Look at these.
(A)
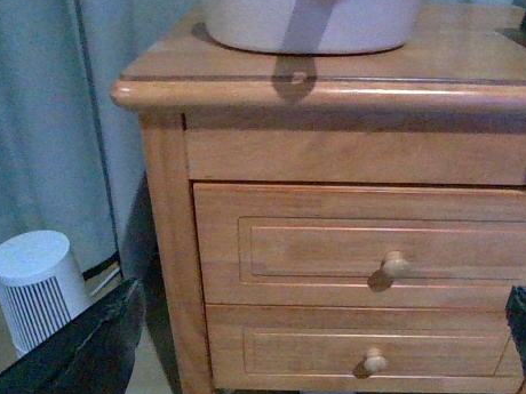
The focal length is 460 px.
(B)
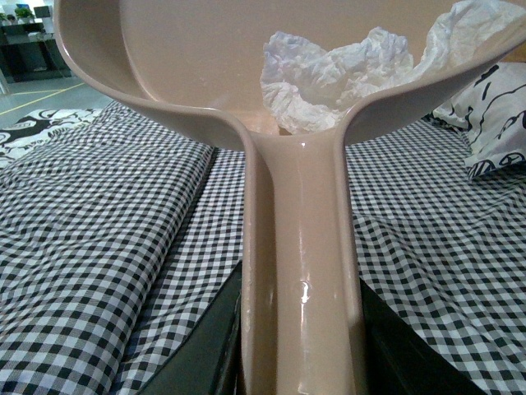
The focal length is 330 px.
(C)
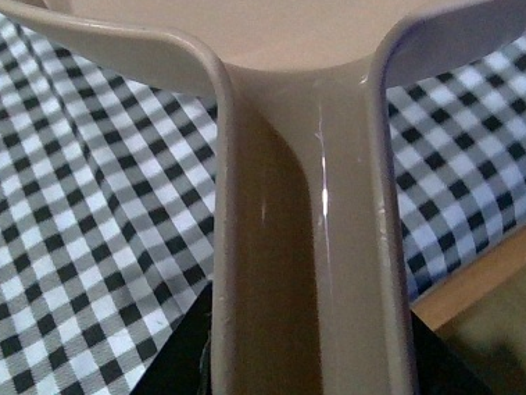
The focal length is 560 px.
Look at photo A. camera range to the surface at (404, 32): 41 centimeters.
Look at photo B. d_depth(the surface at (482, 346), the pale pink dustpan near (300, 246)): 30 centimeters.
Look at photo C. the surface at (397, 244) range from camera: 8 centimeters.
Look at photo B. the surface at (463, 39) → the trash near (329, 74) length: 5 centimeters.
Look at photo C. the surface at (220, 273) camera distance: 8 centimeters.
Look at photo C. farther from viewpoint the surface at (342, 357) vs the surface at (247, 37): The surface at (247, 37).
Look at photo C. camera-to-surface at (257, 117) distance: 10 centimeters.
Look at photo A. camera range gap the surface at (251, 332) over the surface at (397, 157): 13 centimeters.
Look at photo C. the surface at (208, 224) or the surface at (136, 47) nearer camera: The surface at (136, 47).
